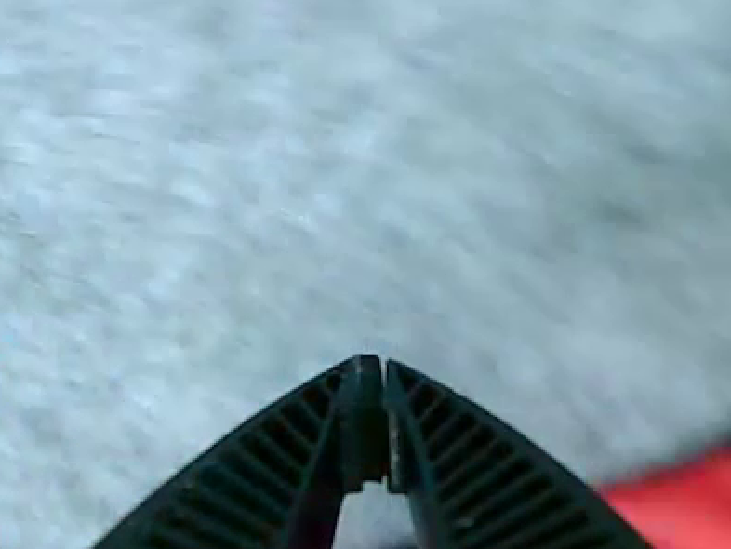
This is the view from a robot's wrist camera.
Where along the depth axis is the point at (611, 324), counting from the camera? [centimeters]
17.9
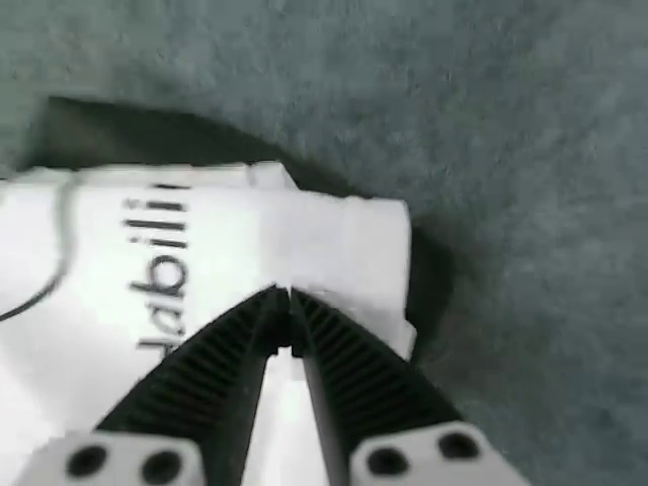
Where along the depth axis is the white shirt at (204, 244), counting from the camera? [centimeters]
16.0
